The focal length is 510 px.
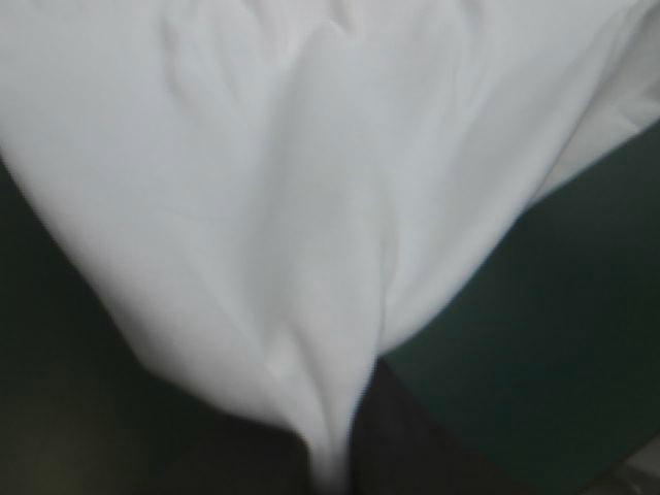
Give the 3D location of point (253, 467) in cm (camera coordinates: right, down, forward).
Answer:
(-0.9, 3.0, 6.3)

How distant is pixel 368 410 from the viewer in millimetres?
79

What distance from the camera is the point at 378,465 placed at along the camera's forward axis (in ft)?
0.209

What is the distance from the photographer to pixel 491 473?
6.3 cm

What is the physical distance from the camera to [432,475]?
2.42 inches

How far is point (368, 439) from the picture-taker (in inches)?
2.79

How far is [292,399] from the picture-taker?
82 millimetres

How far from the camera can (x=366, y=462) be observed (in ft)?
0.213

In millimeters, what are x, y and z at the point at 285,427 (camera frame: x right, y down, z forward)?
(-6, 30, 74)

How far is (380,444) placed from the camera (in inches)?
2.72

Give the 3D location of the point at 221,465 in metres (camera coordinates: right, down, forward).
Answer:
(-0.013, 0.030, 0.064)

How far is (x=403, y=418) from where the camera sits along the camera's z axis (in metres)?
0.077
